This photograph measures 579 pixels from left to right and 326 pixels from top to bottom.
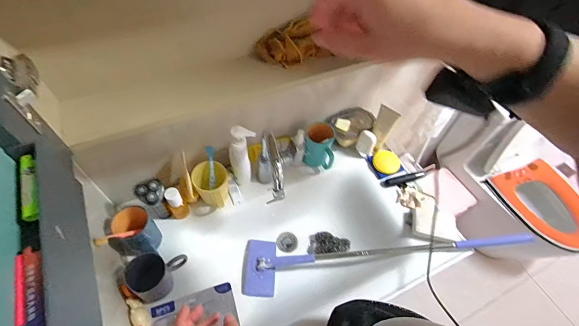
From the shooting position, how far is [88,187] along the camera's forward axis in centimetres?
68.4

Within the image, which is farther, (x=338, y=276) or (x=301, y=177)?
(x=301, y=177)

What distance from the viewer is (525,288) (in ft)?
5.17

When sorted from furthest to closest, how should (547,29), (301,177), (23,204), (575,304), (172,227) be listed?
(575,304) → (301,177) → (172,227) → (23,204) → (547,29)

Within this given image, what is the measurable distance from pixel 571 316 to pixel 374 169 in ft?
4.63

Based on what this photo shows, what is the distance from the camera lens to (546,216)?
1.48 metres

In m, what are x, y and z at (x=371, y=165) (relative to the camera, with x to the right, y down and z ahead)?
(0.250, 0.007, 0.919)

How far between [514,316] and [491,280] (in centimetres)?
21.0

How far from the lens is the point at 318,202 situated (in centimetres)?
94.1

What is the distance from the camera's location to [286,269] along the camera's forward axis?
2.729 ft

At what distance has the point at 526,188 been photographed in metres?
1.48

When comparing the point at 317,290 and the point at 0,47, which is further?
the point at 317,290

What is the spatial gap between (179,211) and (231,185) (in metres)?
0.15

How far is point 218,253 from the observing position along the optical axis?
0.85 meters

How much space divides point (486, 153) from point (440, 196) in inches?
11.09

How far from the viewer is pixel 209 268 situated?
82.9 cm

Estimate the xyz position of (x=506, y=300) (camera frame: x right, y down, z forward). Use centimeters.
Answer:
(117.8, 74.8, 163.3)

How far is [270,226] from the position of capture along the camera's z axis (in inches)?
36.54

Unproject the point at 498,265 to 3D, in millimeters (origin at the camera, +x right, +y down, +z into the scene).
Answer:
(1130, 557, 1633)

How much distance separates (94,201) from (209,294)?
341 mm

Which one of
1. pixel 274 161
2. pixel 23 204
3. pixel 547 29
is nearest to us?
pixel 547 29

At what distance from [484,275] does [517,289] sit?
15.5 cm

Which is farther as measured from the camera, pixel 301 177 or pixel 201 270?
pixel 301 177
